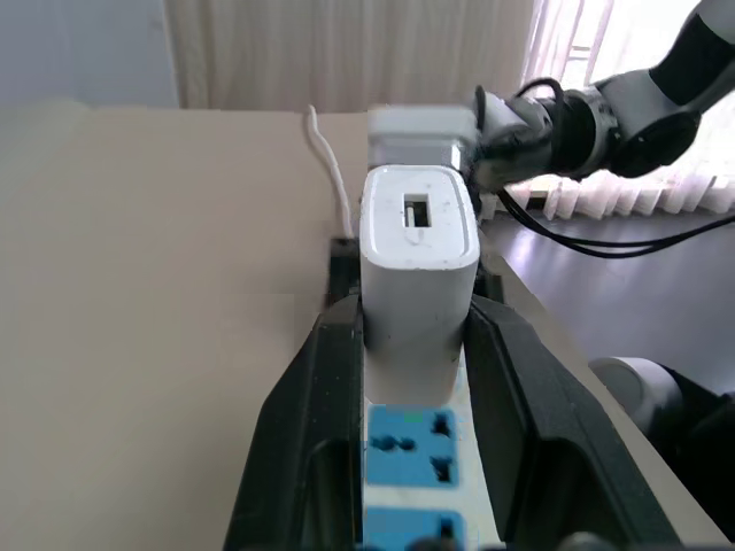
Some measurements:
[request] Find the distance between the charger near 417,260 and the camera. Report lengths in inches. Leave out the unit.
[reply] 3
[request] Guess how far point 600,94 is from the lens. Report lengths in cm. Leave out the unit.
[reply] 31
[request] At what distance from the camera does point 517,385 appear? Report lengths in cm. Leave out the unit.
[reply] 7
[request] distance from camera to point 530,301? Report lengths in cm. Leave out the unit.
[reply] 28
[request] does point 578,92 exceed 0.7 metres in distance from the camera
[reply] no
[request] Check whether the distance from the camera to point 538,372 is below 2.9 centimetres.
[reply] no
